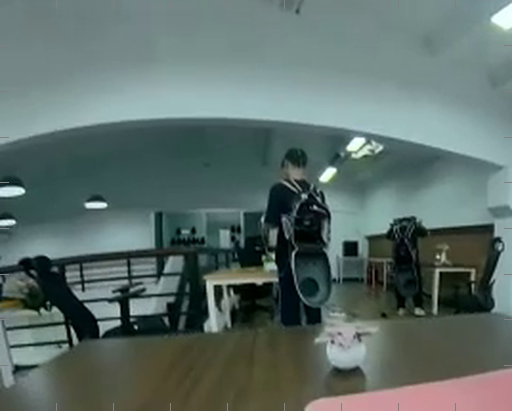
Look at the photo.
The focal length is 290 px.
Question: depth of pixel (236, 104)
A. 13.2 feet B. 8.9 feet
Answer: B

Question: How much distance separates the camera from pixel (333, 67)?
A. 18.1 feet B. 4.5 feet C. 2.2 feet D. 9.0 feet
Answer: D

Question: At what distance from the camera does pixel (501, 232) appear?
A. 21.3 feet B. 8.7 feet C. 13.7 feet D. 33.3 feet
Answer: B

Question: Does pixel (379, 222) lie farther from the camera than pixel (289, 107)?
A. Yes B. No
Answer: A

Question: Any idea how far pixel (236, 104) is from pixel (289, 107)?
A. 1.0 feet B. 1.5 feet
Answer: B

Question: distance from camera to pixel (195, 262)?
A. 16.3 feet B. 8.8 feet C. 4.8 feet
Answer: B

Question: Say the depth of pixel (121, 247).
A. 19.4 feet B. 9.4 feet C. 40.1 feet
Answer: A

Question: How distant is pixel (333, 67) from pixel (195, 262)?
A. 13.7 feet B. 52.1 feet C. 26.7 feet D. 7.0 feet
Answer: D

